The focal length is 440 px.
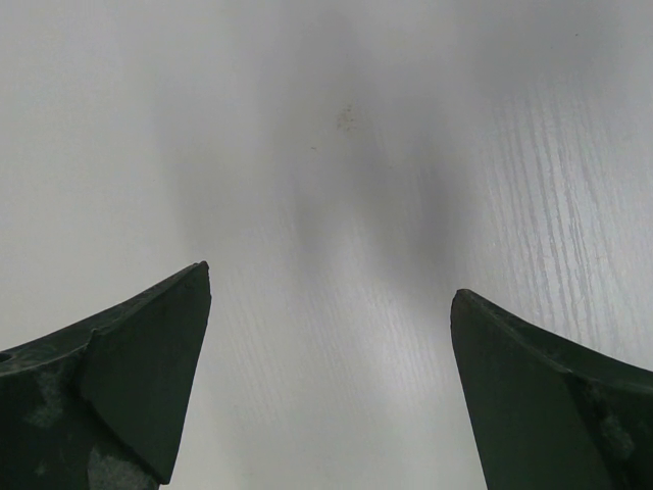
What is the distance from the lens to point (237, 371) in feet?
0.852

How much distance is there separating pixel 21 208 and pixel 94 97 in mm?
89

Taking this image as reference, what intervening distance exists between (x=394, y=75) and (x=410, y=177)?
48 mm

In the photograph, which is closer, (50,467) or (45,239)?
(50,467)

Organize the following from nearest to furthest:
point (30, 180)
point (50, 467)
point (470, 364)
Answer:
point (50, 467), point (470, 364), point (30, 180)

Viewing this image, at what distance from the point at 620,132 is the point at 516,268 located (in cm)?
7.4

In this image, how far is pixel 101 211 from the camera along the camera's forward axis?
0.858 ft

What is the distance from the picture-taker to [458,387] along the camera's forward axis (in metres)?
0.228

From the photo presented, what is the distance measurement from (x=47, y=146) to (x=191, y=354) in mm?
200

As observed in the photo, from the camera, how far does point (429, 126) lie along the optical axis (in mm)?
207

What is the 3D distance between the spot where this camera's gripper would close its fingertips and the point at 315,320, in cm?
9.5

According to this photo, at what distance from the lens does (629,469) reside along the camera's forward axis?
0.061 metres

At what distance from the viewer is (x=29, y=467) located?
0.217ft

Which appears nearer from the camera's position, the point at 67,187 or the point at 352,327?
the point at 352,327

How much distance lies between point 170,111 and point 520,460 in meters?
0.226

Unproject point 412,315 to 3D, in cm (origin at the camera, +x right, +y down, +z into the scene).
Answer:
(4.5, 3.7, 22.7)

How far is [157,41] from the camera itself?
233 mm

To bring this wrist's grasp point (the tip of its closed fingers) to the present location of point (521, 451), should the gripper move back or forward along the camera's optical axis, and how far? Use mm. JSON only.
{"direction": "back", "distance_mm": 57}

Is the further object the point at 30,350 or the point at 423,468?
the point at 423,468

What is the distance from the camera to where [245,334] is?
25.4 cm

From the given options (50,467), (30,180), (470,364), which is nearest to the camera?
(50,467)

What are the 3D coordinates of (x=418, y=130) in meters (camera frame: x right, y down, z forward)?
(0.044, -0.055, 0.209)

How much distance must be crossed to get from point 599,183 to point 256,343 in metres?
0.192

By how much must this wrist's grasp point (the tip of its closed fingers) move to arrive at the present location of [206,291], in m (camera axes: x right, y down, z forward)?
(-0.041, -0.001, 0.005)

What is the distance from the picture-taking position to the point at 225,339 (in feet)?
0.845

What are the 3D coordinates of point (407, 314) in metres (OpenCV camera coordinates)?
(0.042, 0.036, 0.228)

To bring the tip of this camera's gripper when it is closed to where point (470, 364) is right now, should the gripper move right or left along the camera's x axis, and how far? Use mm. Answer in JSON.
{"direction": "right", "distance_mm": 42}
